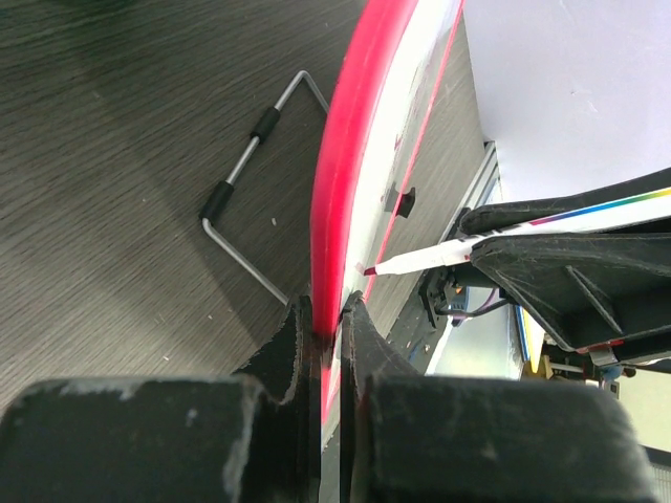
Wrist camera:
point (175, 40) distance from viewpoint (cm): 22.2
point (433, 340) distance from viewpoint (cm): 53.0
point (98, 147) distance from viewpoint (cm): 19.2
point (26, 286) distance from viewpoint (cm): 17.0
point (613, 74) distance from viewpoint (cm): 59.5
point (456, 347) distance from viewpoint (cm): 61.7
